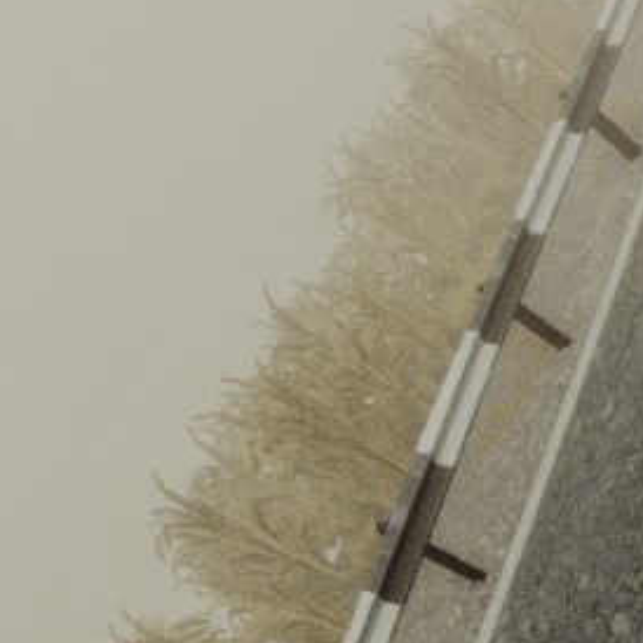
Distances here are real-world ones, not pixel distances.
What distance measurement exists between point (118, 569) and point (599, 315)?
826 inches

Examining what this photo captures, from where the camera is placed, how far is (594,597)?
3.81m

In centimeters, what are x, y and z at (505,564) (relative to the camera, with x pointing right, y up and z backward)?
(125, -165, -479)

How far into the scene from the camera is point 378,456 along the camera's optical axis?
6562 millimetres

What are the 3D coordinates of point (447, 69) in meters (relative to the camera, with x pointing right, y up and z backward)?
(1.44, 2.74, -8.69)

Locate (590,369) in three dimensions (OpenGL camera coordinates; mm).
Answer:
(1936, -355, -5199)

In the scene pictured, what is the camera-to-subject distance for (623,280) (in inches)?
216

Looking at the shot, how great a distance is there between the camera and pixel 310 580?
6.96m

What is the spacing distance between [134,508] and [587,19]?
2239 cm

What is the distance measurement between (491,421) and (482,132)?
5.00m

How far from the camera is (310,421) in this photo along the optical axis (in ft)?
21.0

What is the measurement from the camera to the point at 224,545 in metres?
6.81

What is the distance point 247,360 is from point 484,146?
550 inches

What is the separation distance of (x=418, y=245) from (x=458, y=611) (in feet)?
14.3

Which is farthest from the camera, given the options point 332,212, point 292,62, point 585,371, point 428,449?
point 292,62

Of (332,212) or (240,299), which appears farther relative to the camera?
(240,299)

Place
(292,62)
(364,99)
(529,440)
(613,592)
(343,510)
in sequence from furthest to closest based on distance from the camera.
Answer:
(292,62) > (364,99) > (343,510) > (529,440) > (613,592)

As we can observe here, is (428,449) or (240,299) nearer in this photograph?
(428,449)

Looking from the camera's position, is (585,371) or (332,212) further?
(332,212)

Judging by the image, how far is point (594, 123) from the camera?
6.63 meters

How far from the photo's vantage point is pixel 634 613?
3.49 meters
